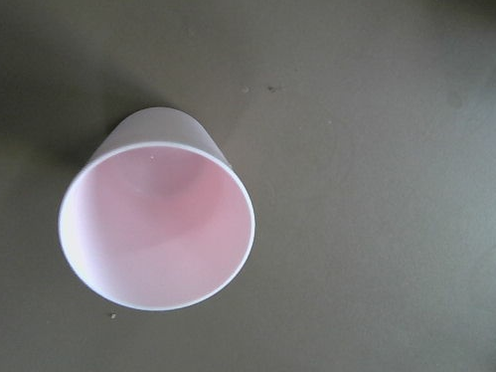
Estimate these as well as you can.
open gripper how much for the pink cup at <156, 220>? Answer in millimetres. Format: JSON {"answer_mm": 78}
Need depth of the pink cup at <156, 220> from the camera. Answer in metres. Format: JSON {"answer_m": 0.251}
